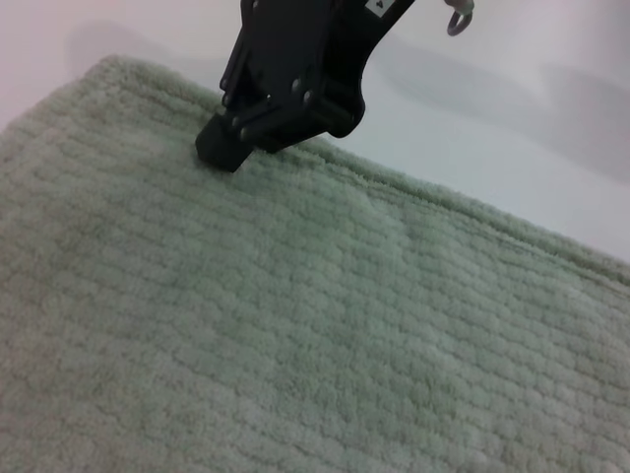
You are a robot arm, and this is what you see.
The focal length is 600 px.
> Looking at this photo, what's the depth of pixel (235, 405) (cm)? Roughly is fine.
Depth: 20 centimeters.
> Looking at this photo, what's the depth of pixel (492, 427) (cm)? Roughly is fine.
Depth: 21 centimeters.
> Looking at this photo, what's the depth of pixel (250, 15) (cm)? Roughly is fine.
Depth: 24 centimeters.
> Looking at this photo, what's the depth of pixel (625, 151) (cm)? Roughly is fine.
Depth: 35 centimeters.
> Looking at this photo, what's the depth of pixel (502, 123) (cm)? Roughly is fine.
Depth: 34 centimeters.
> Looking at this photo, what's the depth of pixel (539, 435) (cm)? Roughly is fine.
Depth: 21 centimeters.
